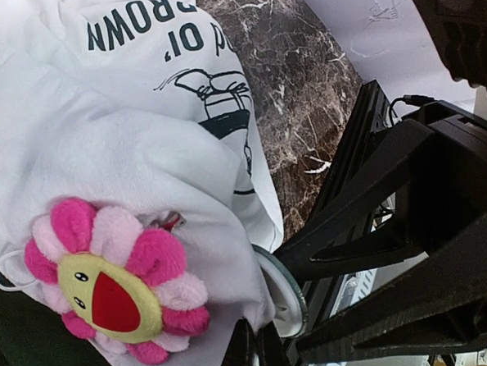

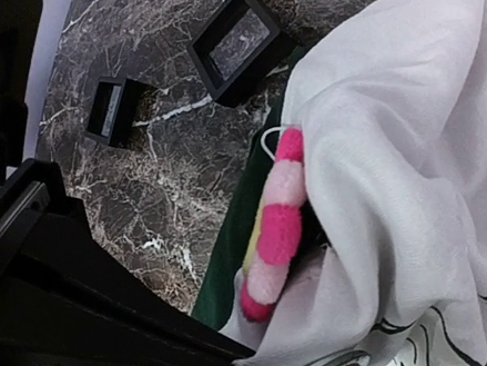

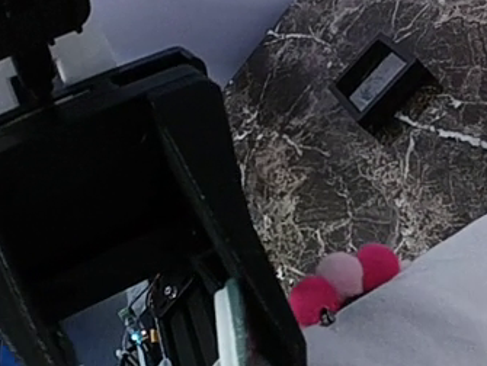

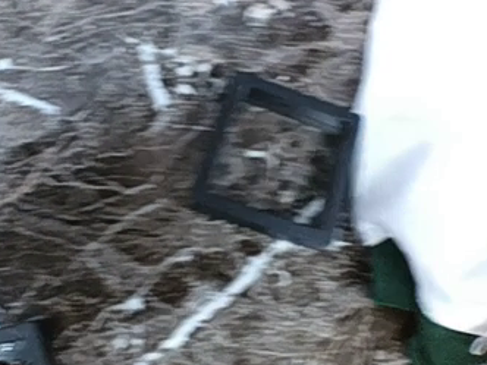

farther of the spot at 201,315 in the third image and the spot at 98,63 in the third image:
spot at 201,315 in the third image
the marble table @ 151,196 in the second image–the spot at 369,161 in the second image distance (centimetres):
27
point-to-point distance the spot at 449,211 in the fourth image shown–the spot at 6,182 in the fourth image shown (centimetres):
21
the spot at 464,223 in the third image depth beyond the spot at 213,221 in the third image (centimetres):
16
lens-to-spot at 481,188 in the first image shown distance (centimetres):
7
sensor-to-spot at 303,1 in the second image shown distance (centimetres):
25
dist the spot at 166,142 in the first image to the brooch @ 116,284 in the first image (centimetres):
5
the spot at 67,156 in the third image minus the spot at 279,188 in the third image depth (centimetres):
-32
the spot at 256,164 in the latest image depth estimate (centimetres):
25
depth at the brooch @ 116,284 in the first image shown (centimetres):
8
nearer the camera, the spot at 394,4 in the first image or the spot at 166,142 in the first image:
spot at 166,142 in the first image
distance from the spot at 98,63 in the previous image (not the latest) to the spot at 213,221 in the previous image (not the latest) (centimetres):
6
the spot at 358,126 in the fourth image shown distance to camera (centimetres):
25
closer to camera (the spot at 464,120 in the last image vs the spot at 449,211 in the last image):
spot at 449,211 in the last image
